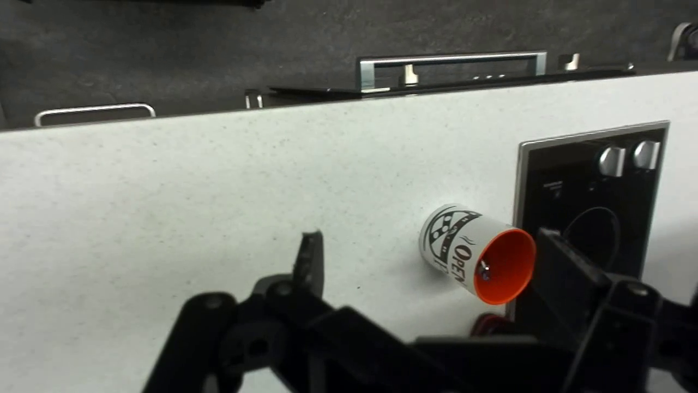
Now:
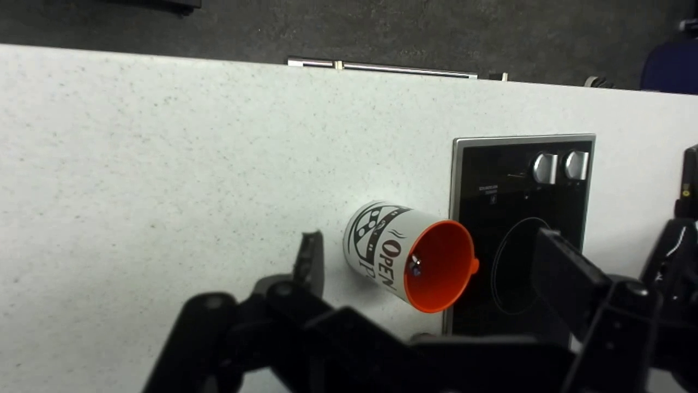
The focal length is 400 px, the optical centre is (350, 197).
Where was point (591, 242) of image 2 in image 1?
[661, 226]
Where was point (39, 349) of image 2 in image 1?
hidden
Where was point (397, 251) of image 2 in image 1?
[468, 255]
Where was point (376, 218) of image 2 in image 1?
[449, 223]
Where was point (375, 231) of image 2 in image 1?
[448, 236]
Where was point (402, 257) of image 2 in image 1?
[472, 261]
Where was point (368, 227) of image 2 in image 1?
[441, 231]
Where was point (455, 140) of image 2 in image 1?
[521, 144]
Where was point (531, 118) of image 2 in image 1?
[599, 113]
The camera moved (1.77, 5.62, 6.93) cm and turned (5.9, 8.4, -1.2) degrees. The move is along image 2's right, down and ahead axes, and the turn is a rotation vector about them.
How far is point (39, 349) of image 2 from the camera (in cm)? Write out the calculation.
Match in image 1: hidden, so can't triangulate
Depth ≈ 27.7 cm
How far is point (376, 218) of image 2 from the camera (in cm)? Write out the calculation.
Match in image 1: (449, 223)
Lens distortion: small
With the camera's turn undone = (449, 223) rotated by (-5.9, -8.4, 1.2) degrees = (388, 265)
Parallax in y = 265 − 218 = 47 px
Pixels from centre = 265 − 197 = 68 px
Depth = (focal length × move down − pixels from centre × move ahead) ÷ parallax = (400 × 5.62 − 68 × 6.93) ÷ 47 = (2248 − 471.24) ÷ 47 = 1776.76 ÷ 47 = 37.8 cm
